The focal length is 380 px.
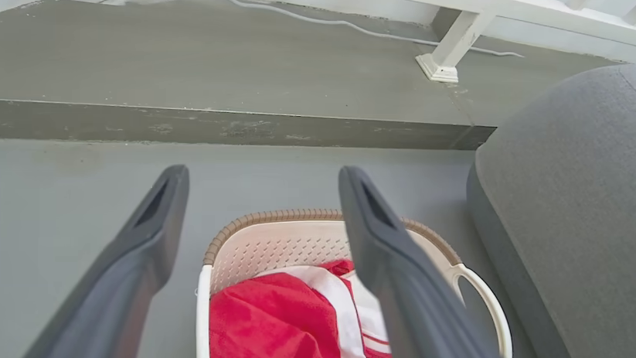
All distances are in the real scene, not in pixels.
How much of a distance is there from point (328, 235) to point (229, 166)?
0.22 m

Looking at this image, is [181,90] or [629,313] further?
[181,90]

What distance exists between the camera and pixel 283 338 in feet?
1.26

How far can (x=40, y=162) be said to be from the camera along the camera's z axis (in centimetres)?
45.7

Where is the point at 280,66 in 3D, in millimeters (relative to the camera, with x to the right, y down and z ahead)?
(-65, -200, 654)

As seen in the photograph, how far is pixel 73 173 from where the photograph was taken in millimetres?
469

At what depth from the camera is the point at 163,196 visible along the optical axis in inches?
3.66

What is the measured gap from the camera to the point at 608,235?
448 millimetres

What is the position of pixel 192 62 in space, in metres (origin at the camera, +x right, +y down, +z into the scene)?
(-0.203, -0.191, 0.580)

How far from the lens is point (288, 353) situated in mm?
372

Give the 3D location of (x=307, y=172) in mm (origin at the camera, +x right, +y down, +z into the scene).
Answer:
(-18, -12, 632)

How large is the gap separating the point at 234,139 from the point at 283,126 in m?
0.08

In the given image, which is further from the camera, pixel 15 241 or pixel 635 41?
pixel 635 41

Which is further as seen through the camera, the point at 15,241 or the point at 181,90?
the point at 181,90

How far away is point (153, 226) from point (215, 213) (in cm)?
45.5

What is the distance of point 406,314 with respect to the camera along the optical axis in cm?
7.6

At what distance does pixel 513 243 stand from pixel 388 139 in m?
0.26

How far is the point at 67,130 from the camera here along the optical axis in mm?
476

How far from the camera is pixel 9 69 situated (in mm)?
436

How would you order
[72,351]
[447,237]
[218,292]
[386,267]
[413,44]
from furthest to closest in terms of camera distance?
[413,44], [447,237], [218,292], [386,267], [72,351]

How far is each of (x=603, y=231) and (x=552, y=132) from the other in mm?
129

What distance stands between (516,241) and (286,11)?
0.56 meters

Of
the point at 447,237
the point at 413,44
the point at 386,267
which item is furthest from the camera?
the point at 413,44
